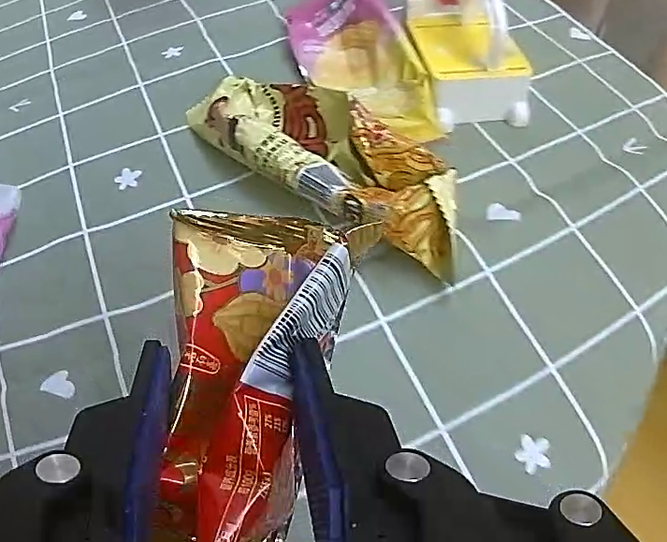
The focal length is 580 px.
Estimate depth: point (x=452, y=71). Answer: 10.6 in.
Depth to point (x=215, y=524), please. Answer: It's roughly 4.1 in from the lens.
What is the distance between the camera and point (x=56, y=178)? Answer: It's about 10.5 in away.
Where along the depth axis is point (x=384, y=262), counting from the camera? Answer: I'd say 9.4 in.
